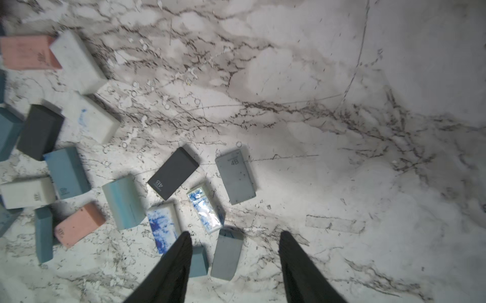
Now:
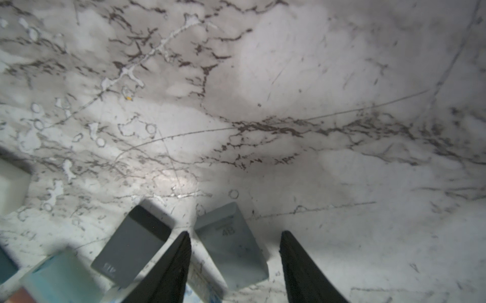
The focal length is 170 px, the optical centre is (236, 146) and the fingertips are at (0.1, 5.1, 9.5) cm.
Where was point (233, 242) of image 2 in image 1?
[237, 169]
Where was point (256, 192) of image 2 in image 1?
[252, 143]
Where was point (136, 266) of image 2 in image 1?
[176, 184]
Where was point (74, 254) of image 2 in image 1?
[132, 180]
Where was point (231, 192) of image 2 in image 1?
[238, 143]
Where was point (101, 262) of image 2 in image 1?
[154, 180]
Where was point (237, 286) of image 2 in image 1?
[236, 201]
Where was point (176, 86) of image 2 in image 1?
[214, 80]
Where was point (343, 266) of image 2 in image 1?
[301, 198]
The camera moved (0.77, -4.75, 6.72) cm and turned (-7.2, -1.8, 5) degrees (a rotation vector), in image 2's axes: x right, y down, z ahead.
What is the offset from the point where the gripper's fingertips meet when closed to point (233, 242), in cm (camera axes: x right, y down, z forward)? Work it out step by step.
Match in image 1: (237, 169)
Lens distortion: small
Corrected for the turn = (237, 169) rotated by (7.2, 1.8, -5) degrees = (243, 147)
Disparity in y = 147 − 242 = -95 px
Pixels from centre = 147 − 146 = 1 px
Depth = (focal length × move down − pixels from centre × move ahead) ÷ disparity = (170 × (-4.75) − 1 × 6.72) ÷ (-95) = (-807.5 − 6.72) ÷ (-95) = -814.22 ÷ (-95) = 8.6 cm
Right of the camera ≈ -0.2 cm
Down from the camera ≈ 4.5 cm
Offset = (right, down, depth) − fingertips = (-0.2, 4.5, 8.6) − (0.1, 5.1, 9.5) = (-0.3, -0.6, -0.9) cm
Is that point where the fingertips would close? yes
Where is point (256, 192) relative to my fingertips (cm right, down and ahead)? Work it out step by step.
Match in image 1: (252, 143)
Lens distortion: small
Corrected for the turn = (252, 143) rotated by (7.2, 1.8, -5) degrees = (256, 120)
Disparity in y = 120 − 192 = -72 px
Pixels from centre = 120 − 146 = -26 px
Depth = (focal length × move down − pixels from centre × move ahead) ÷ disparity = (170 × (-4.75) − (-26) × 6.72) ÷ (-72) = (-807.5 − (-174.72)) ÷ (-72) = -632.78 ÷ (-72) = 8.8 cm
Right of the camera ≈ 1.0 cm
Down from the camera ≈ 2.2 cm
Offset = (right, down, depth) − fingertips = (1.0, 2.2, 8.8) − (0.1, 5.1, 9.5) = (0.9, -2.9, -0.7) cm
Is that point where the fingertips would close? no
